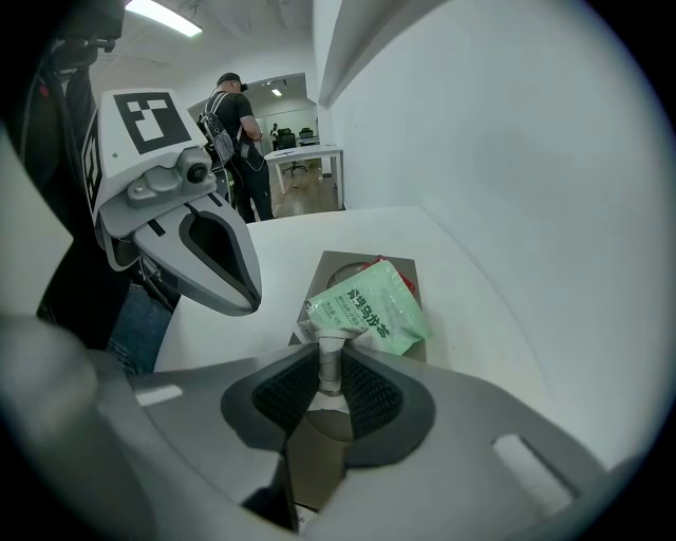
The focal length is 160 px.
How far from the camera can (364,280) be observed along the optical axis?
155 millimetres

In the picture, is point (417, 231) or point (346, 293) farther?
point (417, 231)

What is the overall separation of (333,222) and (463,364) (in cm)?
37.2

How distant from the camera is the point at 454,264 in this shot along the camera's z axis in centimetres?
26.7

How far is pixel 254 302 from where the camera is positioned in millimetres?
118

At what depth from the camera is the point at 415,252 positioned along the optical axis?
296 millimetres

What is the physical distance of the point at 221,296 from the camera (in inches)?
3.87

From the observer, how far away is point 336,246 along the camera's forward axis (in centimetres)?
32.1

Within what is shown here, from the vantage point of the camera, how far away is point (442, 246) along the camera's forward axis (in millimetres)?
303

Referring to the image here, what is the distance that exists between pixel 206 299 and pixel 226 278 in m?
0.022

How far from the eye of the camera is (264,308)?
23.1 cm

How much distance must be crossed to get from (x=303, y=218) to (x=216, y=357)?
1.180ft

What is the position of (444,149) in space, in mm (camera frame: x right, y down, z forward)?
(258, -283, 281)

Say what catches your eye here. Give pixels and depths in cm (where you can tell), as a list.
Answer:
- green packet (370, 308): 13.4 cm
- person (238, 115)

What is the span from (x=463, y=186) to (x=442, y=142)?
0.429 feet

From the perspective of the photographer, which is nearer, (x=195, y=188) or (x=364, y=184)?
(x=195, y=188)

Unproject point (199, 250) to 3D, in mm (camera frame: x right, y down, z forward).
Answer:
(-96, -13, 93)

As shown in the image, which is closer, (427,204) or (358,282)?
(358,282)
